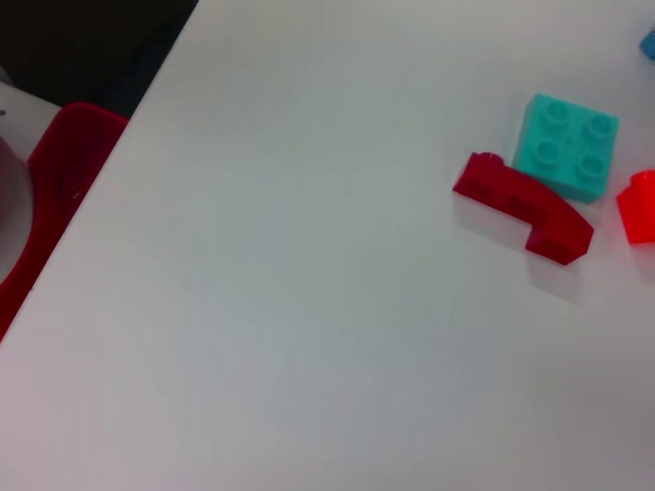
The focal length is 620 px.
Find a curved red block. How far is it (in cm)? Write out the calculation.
Pixel: (522, 208)
Edge pixels: (467, 161), (582, 254)
Span in the image = sqrt((582 - 467)^2 + (254 - 161)^2) = 148 px
Physical span: about 4.7 cm
Depth = focal length * physical span / span in the image = 620 * 4.7 / 148 = 19.7 cm
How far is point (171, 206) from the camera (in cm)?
21.0
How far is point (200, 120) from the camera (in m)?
0.221
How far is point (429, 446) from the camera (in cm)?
19.3
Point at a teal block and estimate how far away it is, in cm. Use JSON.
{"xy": [564, 143], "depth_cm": 21.6}
